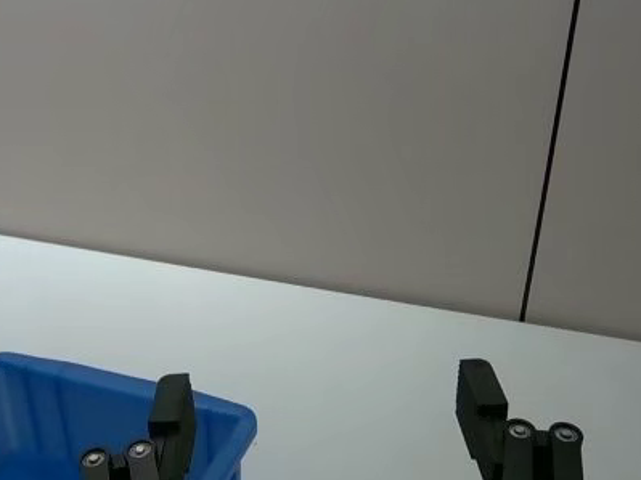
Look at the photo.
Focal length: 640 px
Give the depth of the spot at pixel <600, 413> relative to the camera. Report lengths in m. 0.466
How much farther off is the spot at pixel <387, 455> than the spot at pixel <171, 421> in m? 0.272
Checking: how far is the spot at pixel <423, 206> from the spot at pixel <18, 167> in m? 0.437
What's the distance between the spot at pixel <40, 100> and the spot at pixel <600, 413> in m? 0.584
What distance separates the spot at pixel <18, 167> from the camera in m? 0.677
